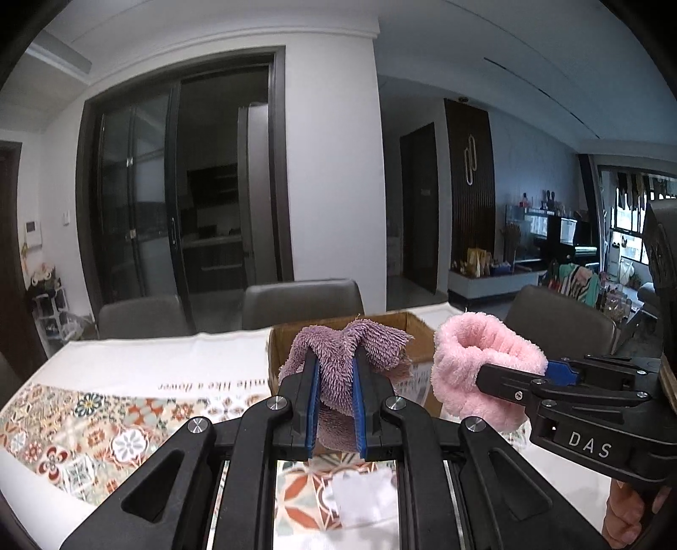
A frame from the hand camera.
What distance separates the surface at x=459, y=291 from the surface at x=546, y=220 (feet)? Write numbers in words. seven feet
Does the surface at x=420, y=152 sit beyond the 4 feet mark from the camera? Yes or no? yes
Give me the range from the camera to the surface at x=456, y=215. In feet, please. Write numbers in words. eight feet
